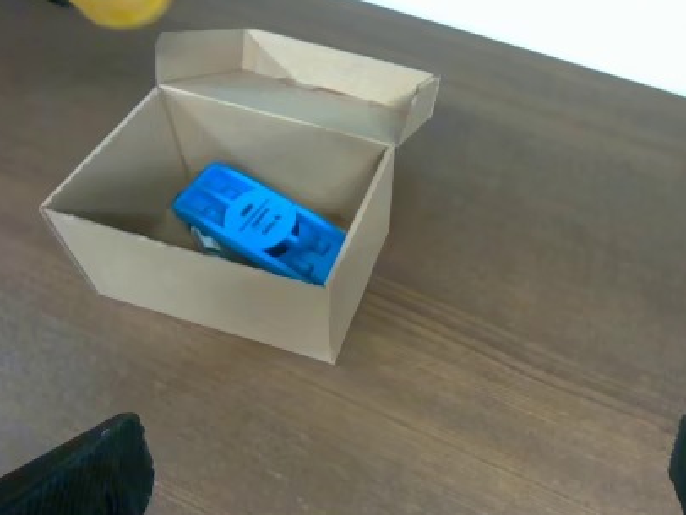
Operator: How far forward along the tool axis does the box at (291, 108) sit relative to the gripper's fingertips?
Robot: 0.365 m
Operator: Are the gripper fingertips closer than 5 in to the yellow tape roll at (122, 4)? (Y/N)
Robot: N
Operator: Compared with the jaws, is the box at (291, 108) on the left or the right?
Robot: left
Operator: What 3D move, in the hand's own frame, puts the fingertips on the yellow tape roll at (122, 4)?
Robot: left by 0.158 m, up by 0.066 m and forward by 0.243 m
